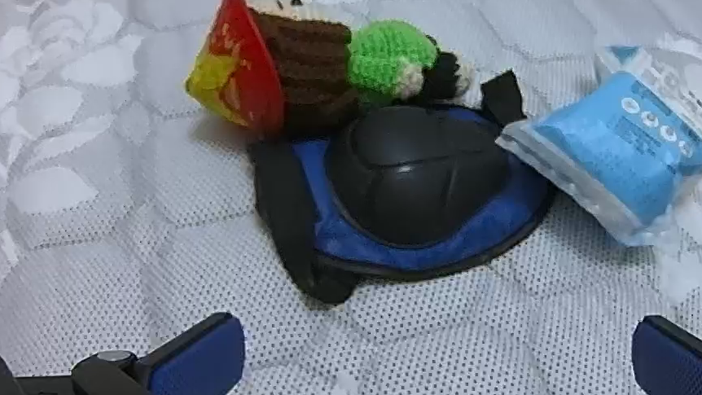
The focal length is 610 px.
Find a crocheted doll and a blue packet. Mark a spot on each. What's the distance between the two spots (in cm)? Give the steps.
Crocheted doll: pixel (283, 68), depth ≈ 25.0 cm
Blue packet: pixel (623, 150), depth ≈ 24.7 cm
Difference in the image plane ≈ 14.6 cm
Depth difference = 25.0 - 24.7 = 0.3 cm
Distance = sqrt(difference in the image plane^2 + depth difference^2) = sqrt(14.6^2 + 0.3^2) = 14.6 cm
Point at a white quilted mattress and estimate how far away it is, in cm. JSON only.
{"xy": [3, 168], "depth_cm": 24.9}
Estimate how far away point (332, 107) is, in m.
0.27
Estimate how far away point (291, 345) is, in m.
0.22
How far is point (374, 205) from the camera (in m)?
0.25
